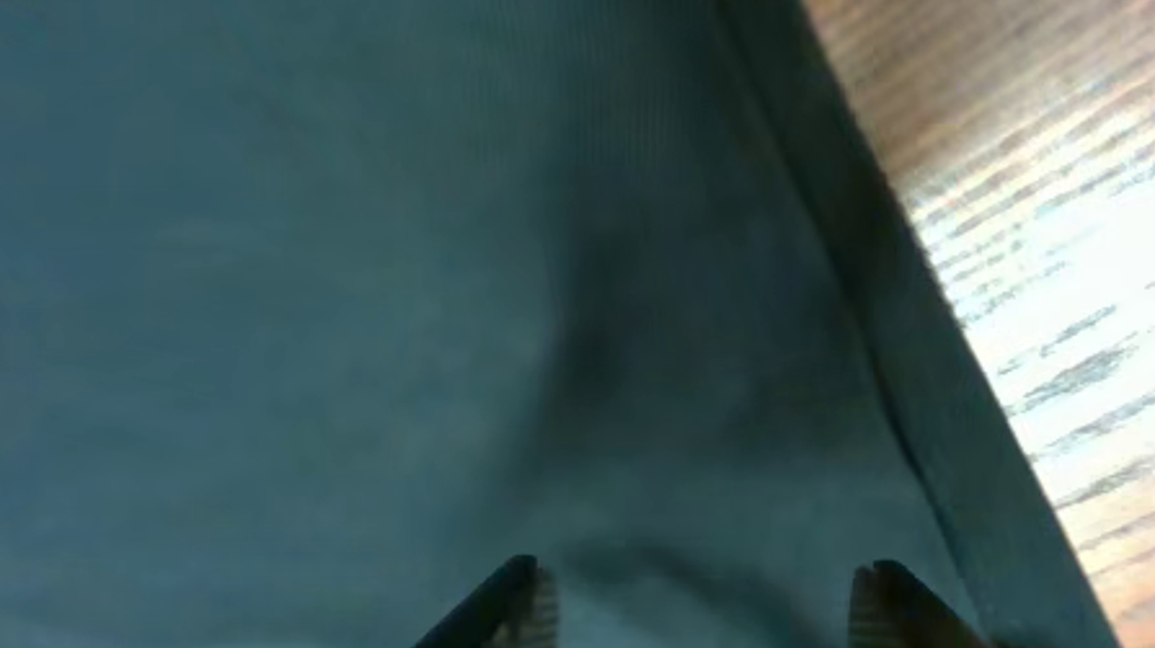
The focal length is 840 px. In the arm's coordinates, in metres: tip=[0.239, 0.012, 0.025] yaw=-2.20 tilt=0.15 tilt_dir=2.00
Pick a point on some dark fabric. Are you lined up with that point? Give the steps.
Dark fabric: pixel (406, 285)
Where the gripper would land: (719, 400)
Gap right in the image ≈ -0.044 m
Gap up in the image ≈ 0.018 m
Image right, in the arm's axes = (cos(yaw), sin(yaw)) = (cos(-2.20), sin(-2.20)) = (-0.589, -0.808)
Image up, in the arm's axes = (-sin(yaw), cos(yaw)) = (0.808, -0.589)
Move = gap right × image right + gap up × image up = -0.044 × (-0.589, -0.808) + 0.018 × (0.808, -0.589) = (0.040, 0.025) m
Goal = tip + move = (0.239, 0.012) + (0.040, 0.025) = (0.279, 0.037) m
Distance to move = √(0.040² + 0.025²) = 0.047 m
Lined up (within 0.02 m)? 0.047 ≥ 0.02, so no
